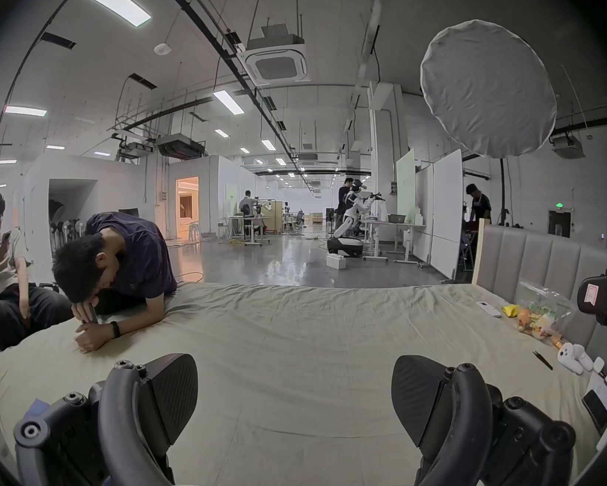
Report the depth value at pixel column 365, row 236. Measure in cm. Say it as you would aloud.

five hundred thirty-six centimetres

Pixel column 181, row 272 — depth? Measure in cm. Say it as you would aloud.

three hundred thirteen centimetres

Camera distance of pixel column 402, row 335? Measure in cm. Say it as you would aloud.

fifty-seven centimetres

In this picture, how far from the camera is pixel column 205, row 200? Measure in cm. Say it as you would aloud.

six hundred seventy-two centimetres

